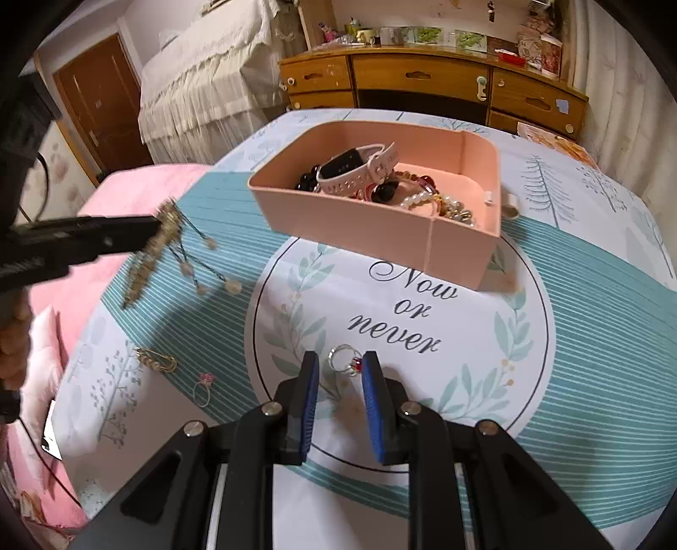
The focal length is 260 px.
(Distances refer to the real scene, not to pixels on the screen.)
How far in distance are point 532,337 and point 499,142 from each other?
264 mm

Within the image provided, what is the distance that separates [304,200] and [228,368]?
4.64 inches

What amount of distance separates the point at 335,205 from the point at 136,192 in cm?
97.8

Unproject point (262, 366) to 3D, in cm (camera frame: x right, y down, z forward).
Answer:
(-4.6, 4.5, 14.6)

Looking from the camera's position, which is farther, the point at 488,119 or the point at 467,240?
the point at 488,119

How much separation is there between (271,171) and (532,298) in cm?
22.0

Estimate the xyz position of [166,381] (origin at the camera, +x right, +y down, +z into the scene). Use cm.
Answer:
(-12.6, 6.5, 15.0)

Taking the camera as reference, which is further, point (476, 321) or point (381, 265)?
point (381, 265)

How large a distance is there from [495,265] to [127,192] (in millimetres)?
1202

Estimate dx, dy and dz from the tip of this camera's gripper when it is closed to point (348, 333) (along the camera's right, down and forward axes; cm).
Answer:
(0.4, -1.2, 2.0)

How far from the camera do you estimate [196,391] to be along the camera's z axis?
14.3cm

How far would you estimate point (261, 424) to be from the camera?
2.66 inches

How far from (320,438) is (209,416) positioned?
0.237ft

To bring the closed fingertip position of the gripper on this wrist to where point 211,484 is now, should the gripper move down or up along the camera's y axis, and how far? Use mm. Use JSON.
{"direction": "down", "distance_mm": 17}

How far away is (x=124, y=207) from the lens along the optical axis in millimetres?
656

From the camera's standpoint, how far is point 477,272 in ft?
0.44

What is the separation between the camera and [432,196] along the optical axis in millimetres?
188

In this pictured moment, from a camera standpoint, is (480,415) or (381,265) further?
(381,265)

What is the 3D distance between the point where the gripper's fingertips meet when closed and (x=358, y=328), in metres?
0.03

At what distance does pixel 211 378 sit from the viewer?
5.73 inches

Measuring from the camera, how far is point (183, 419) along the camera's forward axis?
13.3 cm

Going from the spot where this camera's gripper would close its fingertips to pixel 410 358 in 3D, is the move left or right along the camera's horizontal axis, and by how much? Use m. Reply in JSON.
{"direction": "right", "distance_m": 0.038}

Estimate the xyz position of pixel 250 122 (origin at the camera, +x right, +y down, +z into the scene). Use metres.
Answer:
(-0.424, -0.808, 0.985)

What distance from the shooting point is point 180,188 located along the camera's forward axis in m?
0.58

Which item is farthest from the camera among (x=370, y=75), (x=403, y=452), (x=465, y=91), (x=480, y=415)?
(x=370, y=75)

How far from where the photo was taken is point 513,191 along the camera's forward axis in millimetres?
192

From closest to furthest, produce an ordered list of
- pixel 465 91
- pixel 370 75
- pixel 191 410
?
pixel 191 410 → pixel 465 91 → pixel 370 75
